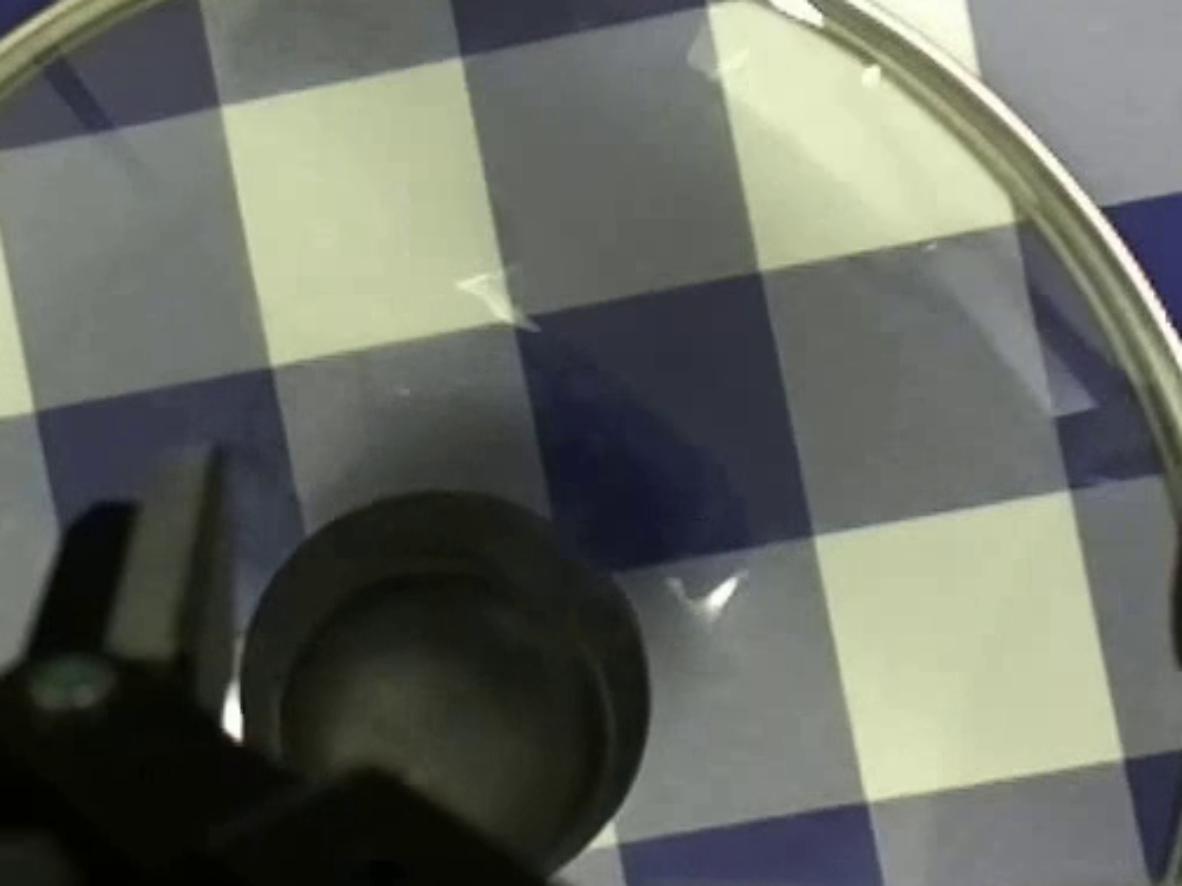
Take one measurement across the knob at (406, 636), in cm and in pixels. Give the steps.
Real span ~ 5.8 cm
Edges: (271, 582), (646, 734)
Apparent span = sqrt((646 - 271)**2 + (734 - 582)**2) = 405 px
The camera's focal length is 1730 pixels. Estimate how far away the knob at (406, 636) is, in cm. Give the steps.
Depth = focal length * real span / apparent span = 1730 * 5.8 / 405 = 24.8 cm
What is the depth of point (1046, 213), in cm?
27.5
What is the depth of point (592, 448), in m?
0.285
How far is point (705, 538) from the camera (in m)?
0.284
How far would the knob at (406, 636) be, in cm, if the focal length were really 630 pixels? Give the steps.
Depth = focal length * real span / apparent span = 630 * 5.8 / 405 = 9.0 cm
